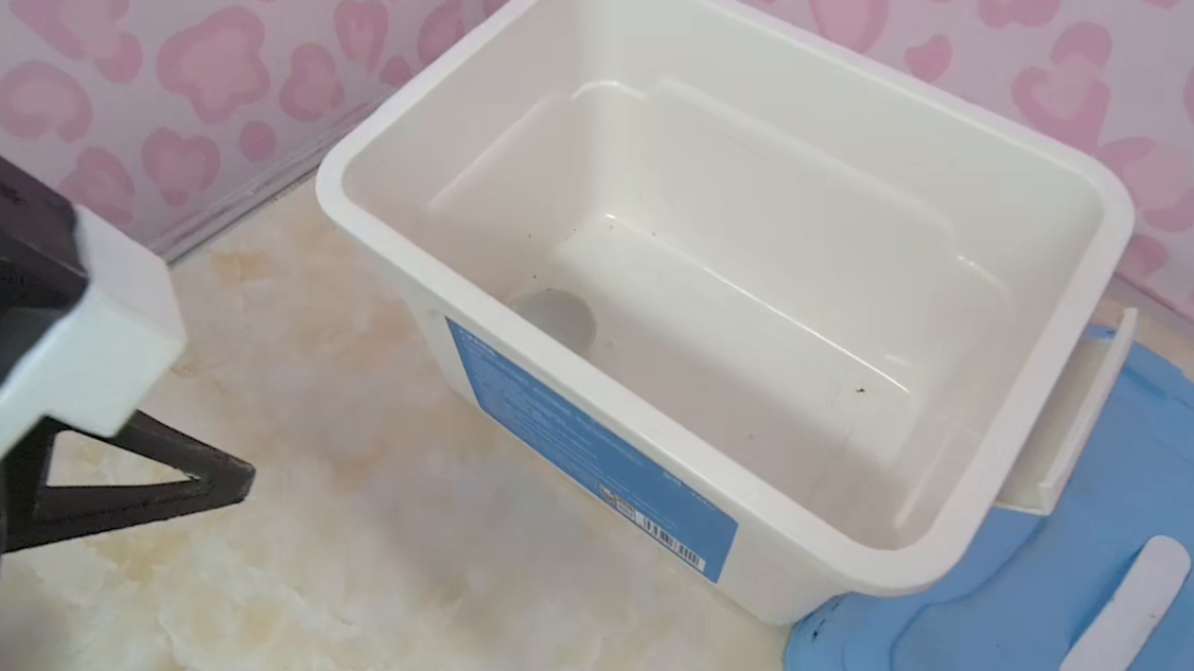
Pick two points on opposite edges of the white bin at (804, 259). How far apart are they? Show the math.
Physical size ≈ 34.4 cm
Opposite edges: (462, 39), (1059, 489)
Apparent size = √((1059 - 462)² + (489 - 39)²) = 748 px
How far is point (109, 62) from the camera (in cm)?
51.8
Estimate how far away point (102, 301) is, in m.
0.124
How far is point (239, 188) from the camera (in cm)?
64.5
